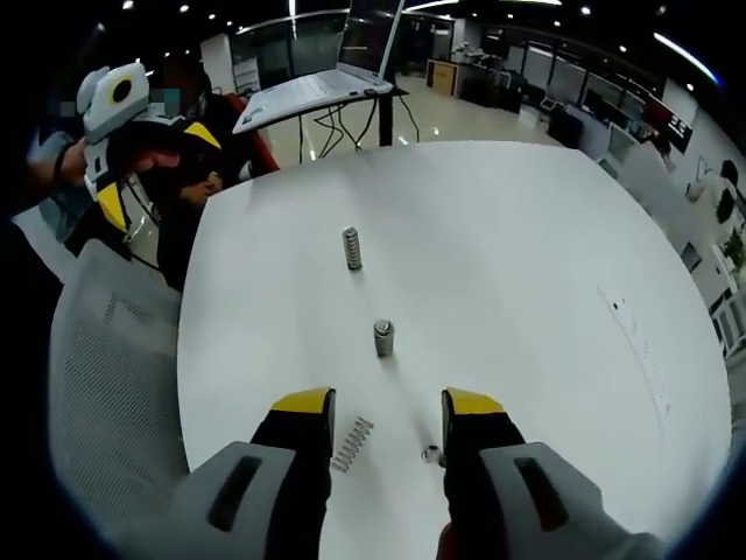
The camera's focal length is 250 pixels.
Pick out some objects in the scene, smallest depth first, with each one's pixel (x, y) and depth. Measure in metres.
1. small metal cylinder: [384, 330], 0.178 m
2. metal spring: [361, 428], 0.186 m
3. small metal cylinder: [350, 235], 0.235 m

